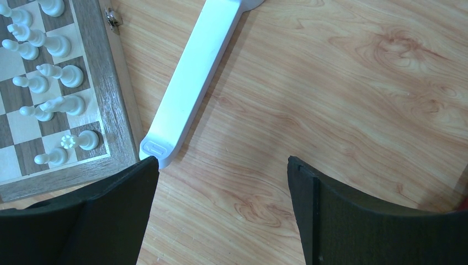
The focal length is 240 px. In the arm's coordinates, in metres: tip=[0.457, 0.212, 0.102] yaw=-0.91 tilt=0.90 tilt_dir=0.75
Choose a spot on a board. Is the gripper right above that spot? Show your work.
Board: pixel (31, 136)
Where the gripper would land: (234, 154)
Gap right in the picture ≈ -0.189 m
Gap up in the picture ≈ 0.016 m
Picture right, in the arm's axes = (cos(yaw), sin(yaw)) = (cos(-0.91), sin(-0.91)) = (0.614, -0.790)
Picture up, in the arm's axes = (-sin(yaw), cos(yaw)) = (0.790, 0.614)
Move = gap right × picture right + gap up × picture up = -0.189 × (0.614, -0.790) + 0.016 × (0.790, 0.614) = (-0.103, 0.159) m
Target = tip + move = (0.457, 0.212) + (-0.103, 0.159) = (0.354, 0.371) m
Length of the move = √((-0.103)² + 0.159²) = 0.189 m
Lined up (within 0.02 m)? 0.189 ≥ 0.02, so no
